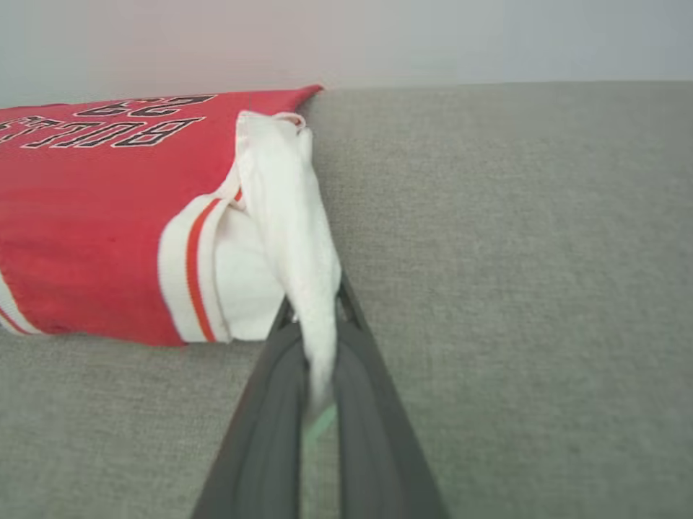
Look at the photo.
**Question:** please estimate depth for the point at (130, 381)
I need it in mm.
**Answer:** 130

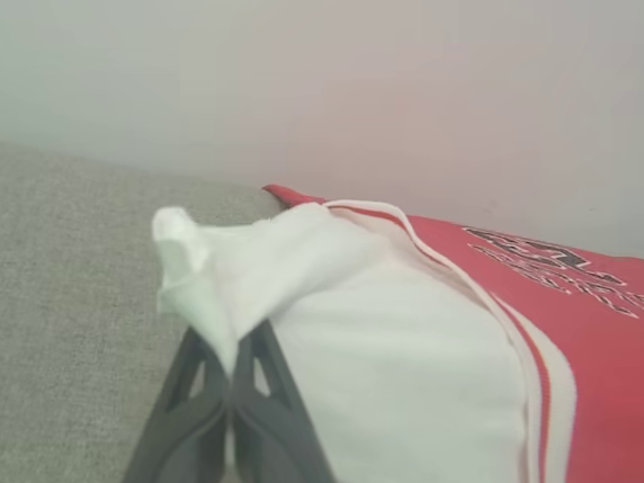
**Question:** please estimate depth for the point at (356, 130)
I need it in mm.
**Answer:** 515

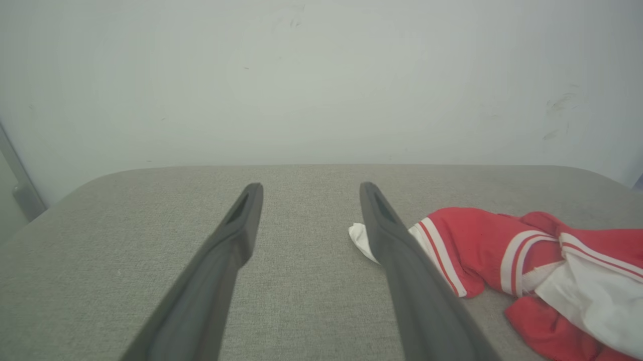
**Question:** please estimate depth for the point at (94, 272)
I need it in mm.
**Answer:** 241

